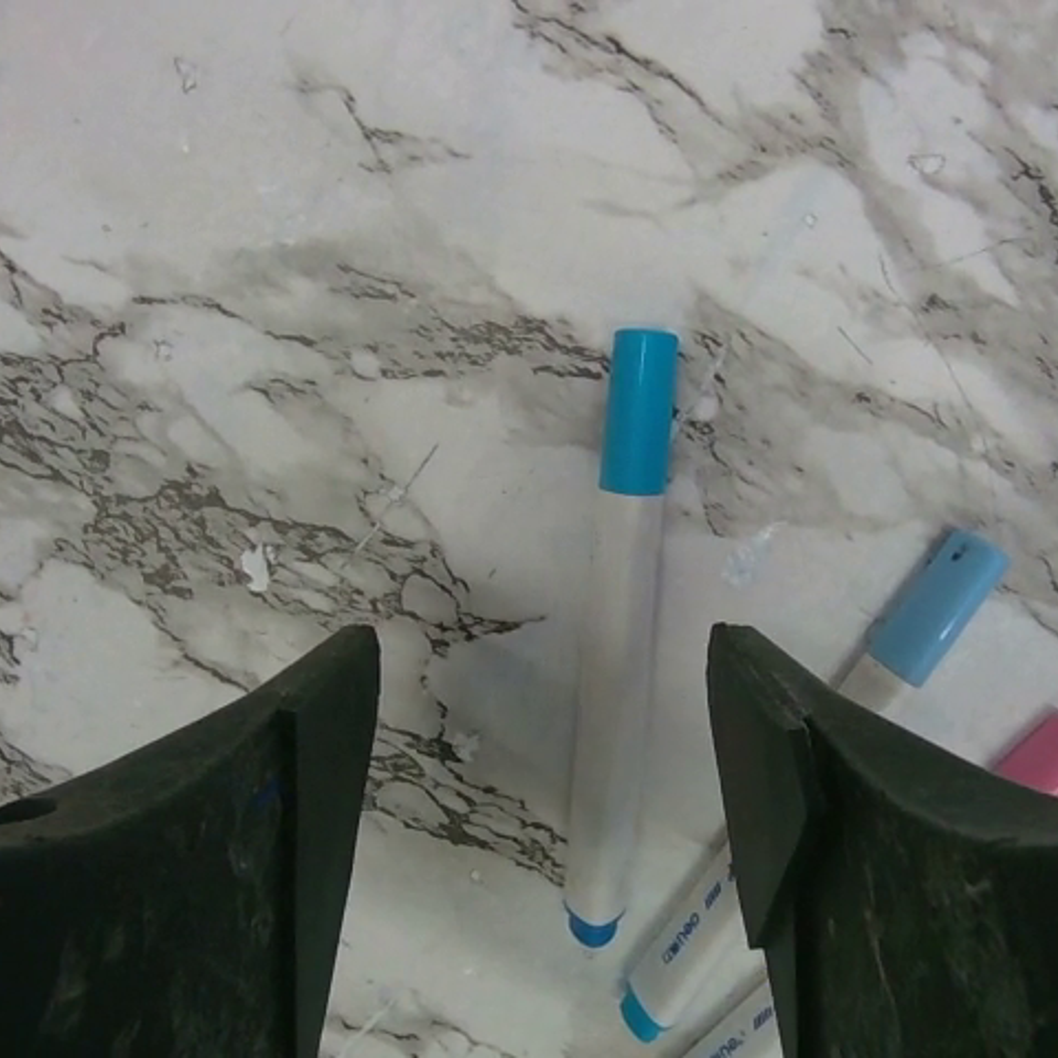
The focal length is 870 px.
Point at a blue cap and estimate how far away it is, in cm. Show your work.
Pixel: (646, 353)
Edges: (631, 495), (648, 331)
Size in the image = sqrt((648 - 631)^2 + (495 - 331)^2) = 165 px
True size: about 3.0 cm
Depth = focal length * true size / size in the image = 870 * 3.0 / 165 = 15.8 cm
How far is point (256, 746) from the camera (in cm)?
9.1
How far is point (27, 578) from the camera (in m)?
0.17
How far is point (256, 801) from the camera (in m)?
0.09
